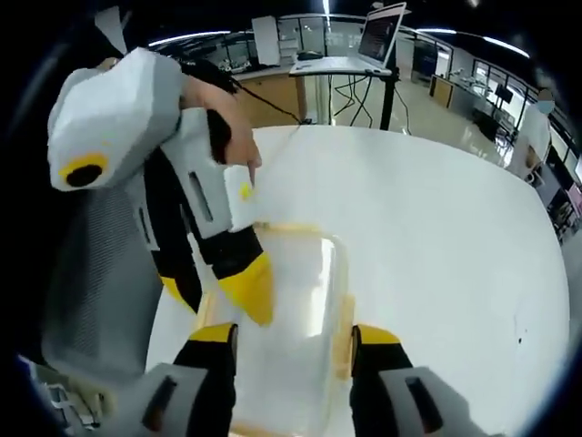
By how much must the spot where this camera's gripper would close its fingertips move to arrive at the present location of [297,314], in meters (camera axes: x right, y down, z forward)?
(-0.005, 0.031, 0.067)

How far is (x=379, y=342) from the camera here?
0.080 metres

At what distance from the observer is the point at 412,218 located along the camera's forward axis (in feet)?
0.804

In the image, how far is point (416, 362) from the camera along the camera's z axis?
0.471ft

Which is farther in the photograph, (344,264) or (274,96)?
(274,96)

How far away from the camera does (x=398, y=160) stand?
0.322 meters

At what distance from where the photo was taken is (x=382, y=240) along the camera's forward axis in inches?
9.14

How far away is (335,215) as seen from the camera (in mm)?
261

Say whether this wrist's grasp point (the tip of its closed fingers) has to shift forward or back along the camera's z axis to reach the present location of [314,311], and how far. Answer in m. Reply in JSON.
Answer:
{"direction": "forward", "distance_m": 0.067}

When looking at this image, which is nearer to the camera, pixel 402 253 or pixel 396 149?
pixel 402 253

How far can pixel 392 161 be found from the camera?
1.052 ft

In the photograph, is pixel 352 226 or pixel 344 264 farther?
pixel 352 226

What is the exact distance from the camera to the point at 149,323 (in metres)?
0.208

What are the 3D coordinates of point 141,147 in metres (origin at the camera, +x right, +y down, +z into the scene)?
(-0.072, -0.042, 0.063)

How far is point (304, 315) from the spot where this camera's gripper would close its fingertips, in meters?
0.073

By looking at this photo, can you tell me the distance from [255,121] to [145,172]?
1.984 m

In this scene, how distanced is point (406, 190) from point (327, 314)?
23.8 cm

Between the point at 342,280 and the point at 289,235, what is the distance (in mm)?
89

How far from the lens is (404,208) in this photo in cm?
25.7

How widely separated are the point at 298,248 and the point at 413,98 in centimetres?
444.1

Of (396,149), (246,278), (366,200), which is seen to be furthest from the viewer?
(396,149)

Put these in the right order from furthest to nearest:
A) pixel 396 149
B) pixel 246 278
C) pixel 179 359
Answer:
pixel 396 149 → pixel 246 278 → pixel 179 359

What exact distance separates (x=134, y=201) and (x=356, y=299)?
0.754 feet

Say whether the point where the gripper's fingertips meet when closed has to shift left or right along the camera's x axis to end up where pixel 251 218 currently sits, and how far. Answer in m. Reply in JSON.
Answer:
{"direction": "left", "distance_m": 0.032}

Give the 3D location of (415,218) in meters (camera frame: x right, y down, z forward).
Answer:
(0.186, -0.025, 0.246)

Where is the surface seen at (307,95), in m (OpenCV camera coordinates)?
(0.193, -1.699, 1.876)

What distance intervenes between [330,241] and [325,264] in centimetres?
3.2
